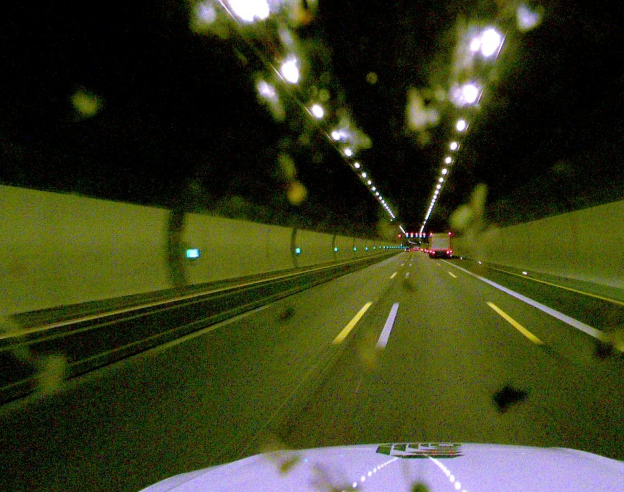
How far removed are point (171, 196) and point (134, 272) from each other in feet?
11.4

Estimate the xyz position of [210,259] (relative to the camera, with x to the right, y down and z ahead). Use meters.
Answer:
(-4.40, 0.60, 25.67)

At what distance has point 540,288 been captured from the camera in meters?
17.5

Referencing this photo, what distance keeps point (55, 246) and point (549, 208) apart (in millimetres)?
20951

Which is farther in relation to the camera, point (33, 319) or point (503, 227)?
point (503, 227)

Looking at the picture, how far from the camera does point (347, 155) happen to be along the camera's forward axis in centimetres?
3424

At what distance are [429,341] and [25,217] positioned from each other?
10.9 metres

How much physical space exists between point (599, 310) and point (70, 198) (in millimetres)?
14153

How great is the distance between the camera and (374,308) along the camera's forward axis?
505 inches

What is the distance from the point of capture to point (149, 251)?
2039 centimetres

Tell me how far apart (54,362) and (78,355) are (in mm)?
445

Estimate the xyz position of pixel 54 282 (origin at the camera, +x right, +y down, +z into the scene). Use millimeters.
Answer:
(-6526, 935, 15370)

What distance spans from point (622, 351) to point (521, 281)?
49.3ft

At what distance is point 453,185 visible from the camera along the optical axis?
4486 cm

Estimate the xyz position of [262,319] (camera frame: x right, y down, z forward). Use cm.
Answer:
(-95, 158, 1182)

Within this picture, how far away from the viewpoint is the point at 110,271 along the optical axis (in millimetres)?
17872

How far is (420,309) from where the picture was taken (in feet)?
41.0

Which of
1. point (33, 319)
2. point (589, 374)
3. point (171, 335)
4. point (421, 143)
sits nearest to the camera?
point (589, 374)

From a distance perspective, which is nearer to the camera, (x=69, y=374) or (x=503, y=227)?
(x=69, y=374)

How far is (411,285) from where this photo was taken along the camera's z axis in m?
19.8

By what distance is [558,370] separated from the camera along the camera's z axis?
5.92 m

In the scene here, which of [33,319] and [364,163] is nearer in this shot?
[33,319]

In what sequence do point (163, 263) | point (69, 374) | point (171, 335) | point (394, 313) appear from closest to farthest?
point (69, 374)
point (171, 335)
point (394, 313)
point (163, 263)
